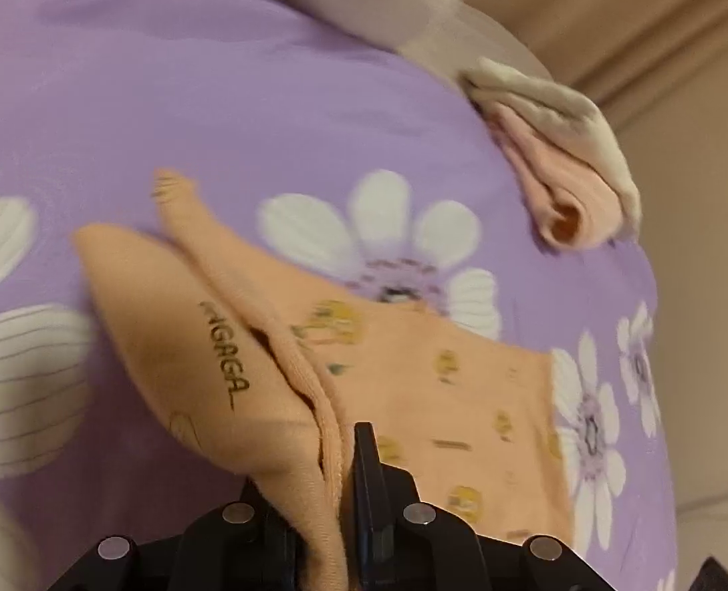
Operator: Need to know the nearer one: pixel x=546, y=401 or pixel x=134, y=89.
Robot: pixel x=134, y=89
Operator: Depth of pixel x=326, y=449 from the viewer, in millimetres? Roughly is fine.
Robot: approx. 98 millimeters
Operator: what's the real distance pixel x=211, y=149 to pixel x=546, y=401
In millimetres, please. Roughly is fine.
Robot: approx. 339 millimeters
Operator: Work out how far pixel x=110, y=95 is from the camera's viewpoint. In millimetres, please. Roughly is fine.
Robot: approx. 213 millimeters
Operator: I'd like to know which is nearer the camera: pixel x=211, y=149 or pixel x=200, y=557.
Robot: pixel x=200, y=557
